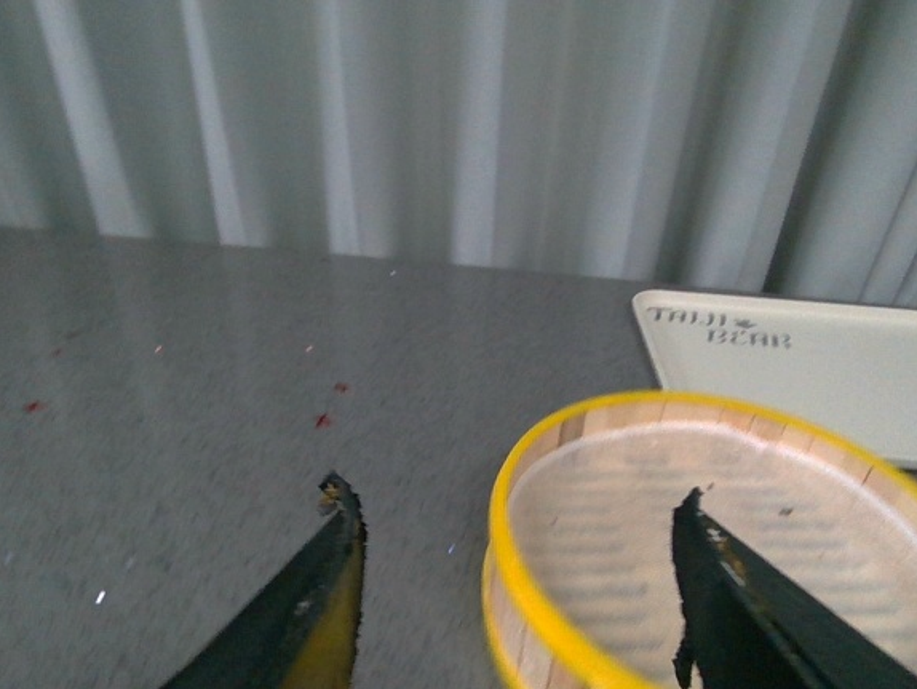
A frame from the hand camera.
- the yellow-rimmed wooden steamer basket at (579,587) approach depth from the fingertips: 0.141 m
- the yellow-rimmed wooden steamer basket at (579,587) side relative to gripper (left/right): Right
